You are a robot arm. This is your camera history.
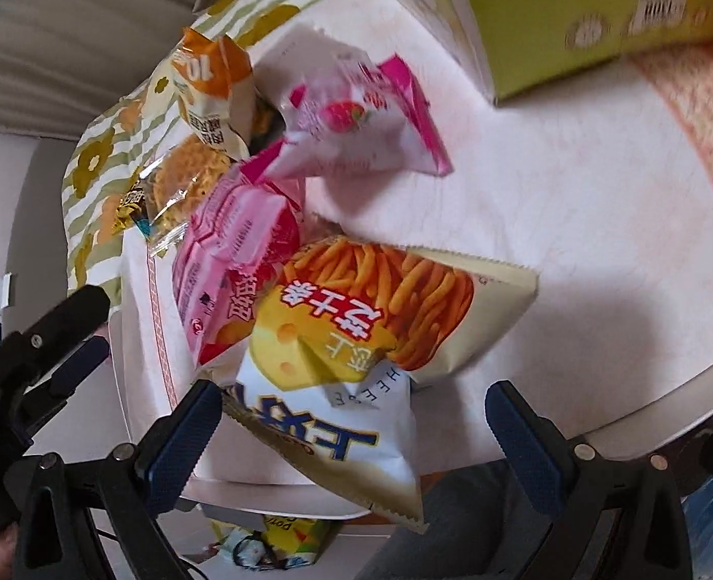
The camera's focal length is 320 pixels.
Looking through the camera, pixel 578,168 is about 4.6 inches away.
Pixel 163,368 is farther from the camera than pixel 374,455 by 6.8 inches.
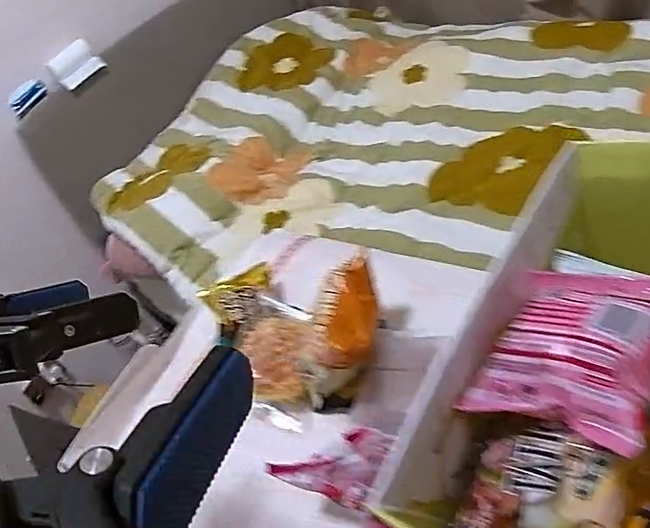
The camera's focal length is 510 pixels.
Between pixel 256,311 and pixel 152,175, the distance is 34.2 inches.
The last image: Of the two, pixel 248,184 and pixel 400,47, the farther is pixel 400,47.
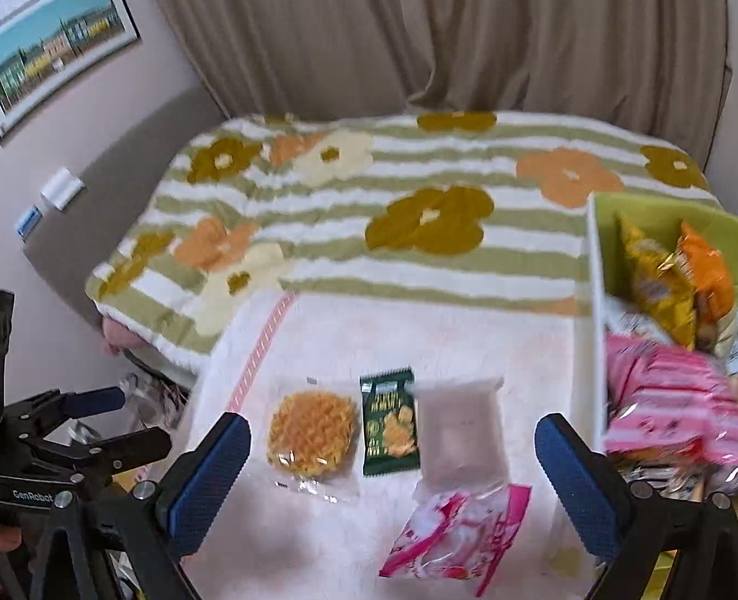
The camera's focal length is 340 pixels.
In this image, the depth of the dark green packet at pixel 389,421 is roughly 11.2 inches.
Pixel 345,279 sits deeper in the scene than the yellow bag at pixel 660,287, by 18.4 inches.
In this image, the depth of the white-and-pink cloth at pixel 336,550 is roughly 8.9 inches.
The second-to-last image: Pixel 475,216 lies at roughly 30.8 inches from the camera.
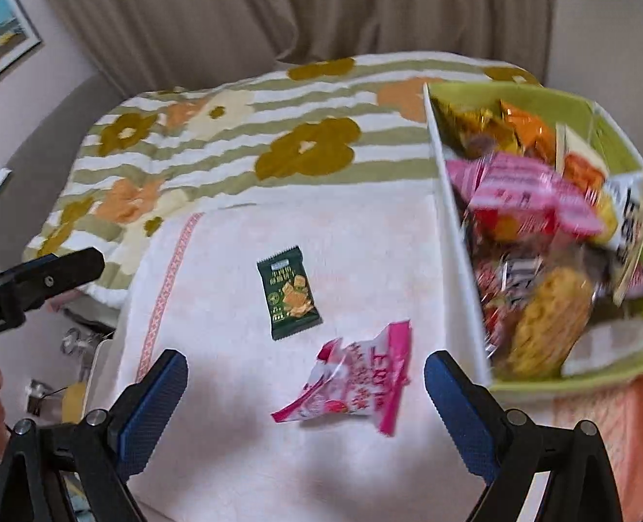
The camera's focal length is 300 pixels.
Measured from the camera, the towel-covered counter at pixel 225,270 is 13.9 inches away.
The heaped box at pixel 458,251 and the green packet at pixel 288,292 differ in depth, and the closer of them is the heaped box.
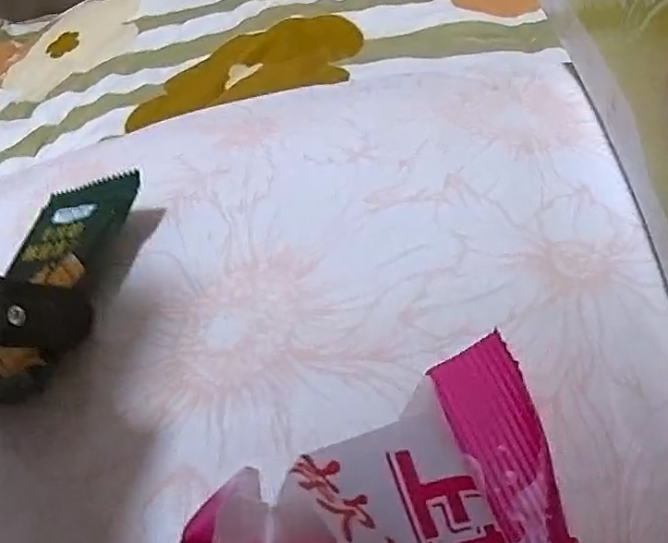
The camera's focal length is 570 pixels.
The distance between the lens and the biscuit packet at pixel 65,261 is 6.8 inches.
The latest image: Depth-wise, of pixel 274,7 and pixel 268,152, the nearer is pixel 268,152.
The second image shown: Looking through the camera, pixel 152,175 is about 49.0 inches away.
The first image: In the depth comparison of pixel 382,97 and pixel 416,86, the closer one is pixel 382,97.
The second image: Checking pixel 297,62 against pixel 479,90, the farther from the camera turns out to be pixel 297,62.
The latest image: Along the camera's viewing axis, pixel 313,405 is 5.4 inches out.
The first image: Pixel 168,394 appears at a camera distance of 10.3 inches.
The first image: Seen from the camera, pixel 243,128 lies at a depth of 7.4 inches.
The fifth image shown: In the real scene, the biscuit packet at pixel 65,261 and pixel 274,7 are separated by 27.9 inches, point to point.
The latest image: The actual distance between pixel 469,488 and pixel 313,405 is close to 2.2 inches.
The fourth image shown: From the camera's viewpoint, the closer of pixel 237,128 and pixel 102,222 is pixel 102,222.
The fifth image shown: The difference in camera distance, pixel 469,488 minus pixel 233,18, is -27.1 inches.
